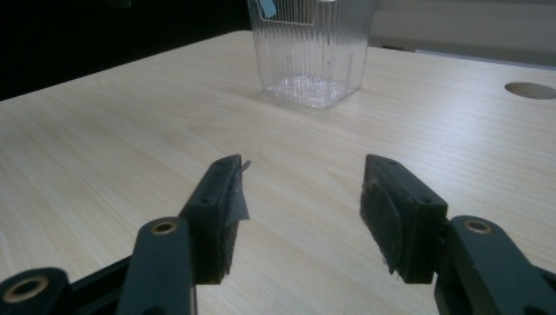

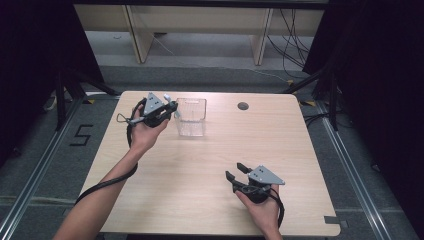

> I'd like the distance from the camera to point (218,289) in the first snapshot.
approximately 153 millimetres
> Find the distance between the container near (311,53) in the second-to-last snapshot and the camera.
approximately 283 millimetres
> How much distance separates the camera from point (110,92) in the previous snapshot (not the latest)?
approximately 386 millimetres
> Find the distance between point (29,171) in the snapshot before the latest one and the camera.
approximately 251 millimetres
